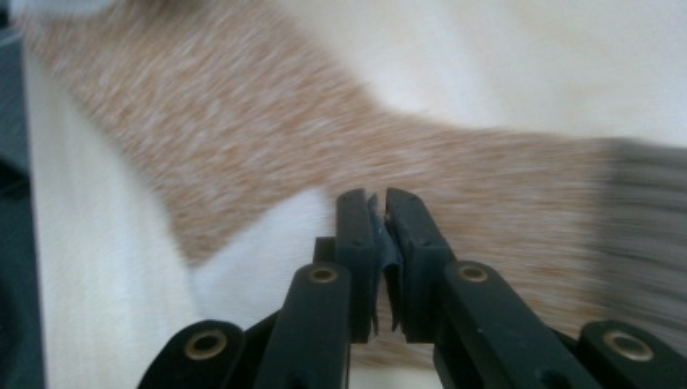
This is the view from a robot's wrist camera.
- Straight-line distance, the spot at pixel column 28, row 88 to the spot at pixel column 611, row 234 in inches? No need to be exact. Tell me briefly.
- Just about 11 in.
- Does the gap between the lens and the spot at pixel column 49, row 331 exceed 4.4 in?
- yes
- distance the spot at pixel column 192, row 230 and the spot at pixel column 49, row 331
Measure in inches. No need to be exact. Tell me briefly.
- 3 in
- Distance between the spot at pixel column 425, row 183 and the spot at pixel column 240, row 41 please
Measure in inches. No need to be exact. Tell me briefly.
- 5 in or so.
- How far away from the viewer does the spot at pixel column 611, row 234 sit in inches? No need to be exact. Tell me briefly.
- Depth: 5 in.
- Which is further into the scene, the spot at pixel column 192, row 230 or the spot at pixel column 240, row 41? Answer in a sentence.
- My answer is the spot at pixel column 240, row 41.
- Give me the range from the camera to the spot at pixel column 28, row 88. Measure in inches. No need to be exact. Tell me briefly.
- Estimated at 7 in.
